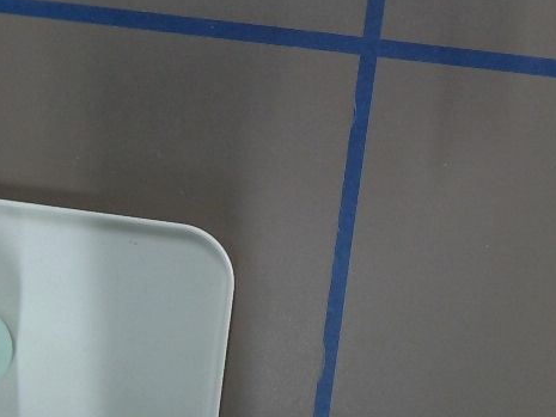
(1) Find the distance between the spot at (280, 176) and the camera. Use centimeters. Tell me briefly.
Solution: That's 33.5 cm.
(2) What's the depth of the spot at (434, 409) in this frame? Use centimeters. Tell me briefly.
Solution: About 34.7 cm from the camera.
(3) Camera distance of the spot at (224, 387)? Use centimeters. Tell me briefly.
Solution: That's 35.3 cm.
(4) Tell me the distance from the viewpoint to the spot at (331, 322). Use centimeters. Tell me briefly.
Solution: 34.4 cm.
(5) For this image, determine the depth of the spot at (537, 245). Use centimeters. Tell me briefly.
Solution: That's 33.0 cm.
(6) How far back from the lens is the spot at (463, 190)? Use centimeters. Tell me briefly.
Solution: The camera is 32.9 cm from the spot at (463, 190).
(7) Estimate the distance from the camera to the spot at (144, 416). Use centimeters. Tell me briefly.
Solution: Depth: 35.5 cm.
